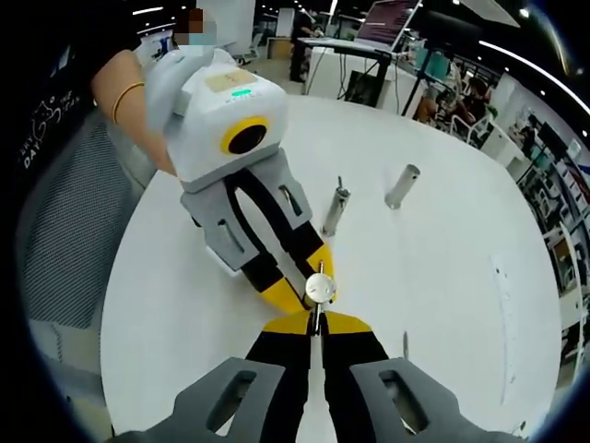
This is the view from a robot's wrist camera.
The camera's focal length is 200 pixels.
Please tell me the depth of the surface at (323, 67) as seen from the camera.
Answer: Around 1.349 m.
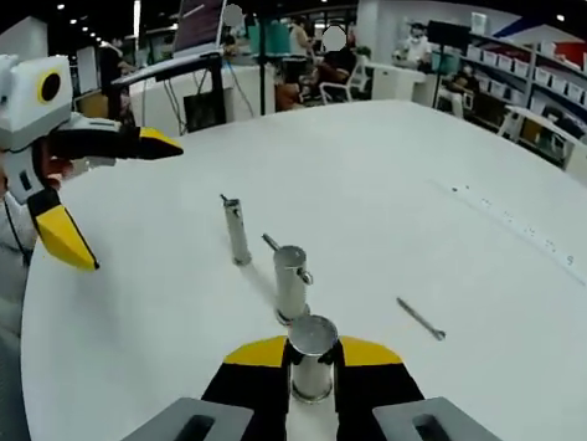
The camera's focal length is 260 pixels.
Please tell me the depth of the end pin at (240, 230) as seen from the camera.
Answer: Around 0.208 m.
